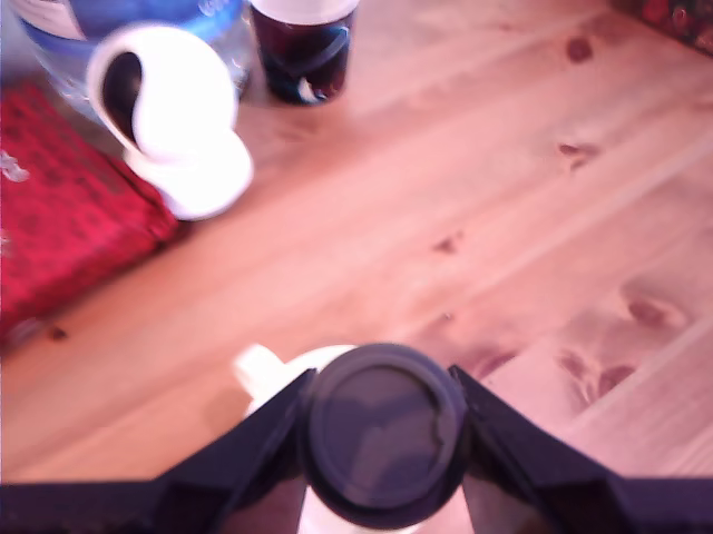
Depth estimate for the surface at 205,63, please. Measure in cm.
Around 29.6 centimetres

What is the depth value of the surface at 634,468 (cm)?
Around 27.4 centimetres

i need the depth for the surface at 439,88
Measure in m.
Around 0.439 metres

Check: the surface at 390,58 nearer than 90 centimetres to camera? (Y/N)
Y

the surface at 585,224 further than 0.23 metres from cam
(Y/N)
Y

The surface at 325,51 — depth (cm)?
Around 37.5 centimetres

